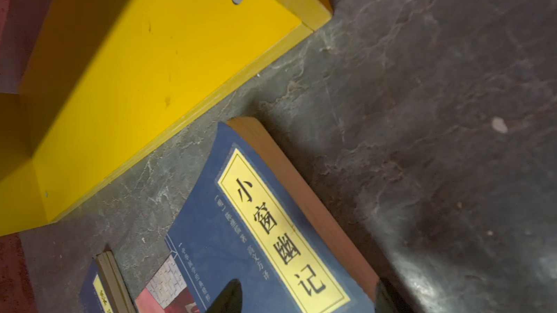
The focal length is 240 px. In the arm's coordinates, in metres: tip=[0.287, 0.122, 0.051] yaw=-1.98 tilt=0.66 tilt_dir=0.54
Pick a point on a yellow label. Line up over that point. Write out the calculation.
Yellow label: pixel (319, 295)
Where the gripper would land: (325, 270)
Error right in the image: about -0.004 m
Error up in the image: about -0.014 m
Image right, in the arm's axes = (cos(yaw), sin(yaw)) = (cos(-1.98), sin(-1.98)) = (-0.398, -0.917)
Image up, in the arm's axes = (-sin(yaw), cos(yaw)) = (0.917, -0.398)
Move = error right * image right + error up * image up = -0.004 * (-0.398, -0.917) + (-0.014) * (0.917, -0.398) = (-0.011, 0.009) m
Target = tip + move = (0.287, 0.122) + (-0.011, 0.009) = (0.276, 0.131) m
Distance to move = sqrt((-0.011)^2 + 0.009^2) = 0.014 m
Already lined up (within 0.02 m)? 0.014 < 0.02, so yes
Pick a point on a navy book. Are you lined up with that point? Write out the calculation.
Navy book: pixel (243, 234)
Where the gripper would land: (325, 270)
Error right in the image: about -0.055 m
Error up in the image: about 0.006 m
Image right, in the arm's axes = (cos(yaw), sin(yaw)) = (cos(-1.98), sin(-1.98)) = (-0.398, -0.917)
Image up, in the arm's axes = (-sin(yaw), cos(yaw)) = (0.917, -0.398)
Move = error right * image right + error up * image up = -0.055 * (-0.398, -0.917) + 0.006 * (0.917, -0.398) = (0.027, 0.048) m
Target = tip + move = (0.287, 0.122) + (0.027, 0.048) = (0.314, 0.170) m
Distance to move = sqrt(0.027^2 + 0.048^2) = 0.055 m
Lined up (within 0.02 m)? 0.055 >= 0.02, so no
